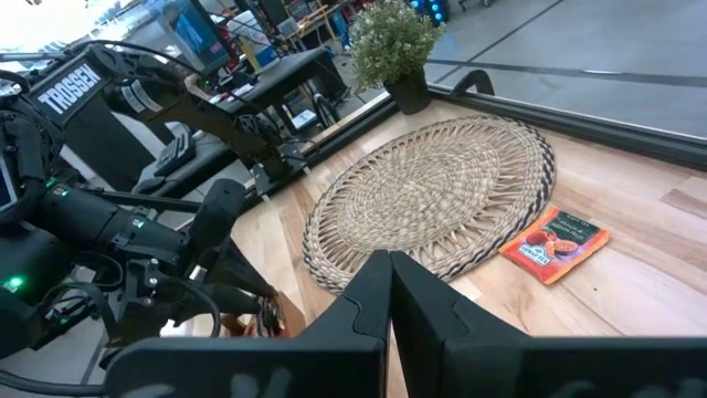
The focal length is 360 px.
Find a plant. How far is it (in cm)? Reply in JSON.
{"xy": [389, 41], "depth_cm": 63.9}
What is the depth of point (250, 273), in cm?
35.1
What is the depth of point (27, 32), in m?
3.845
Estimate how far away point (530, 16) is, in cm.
359.9
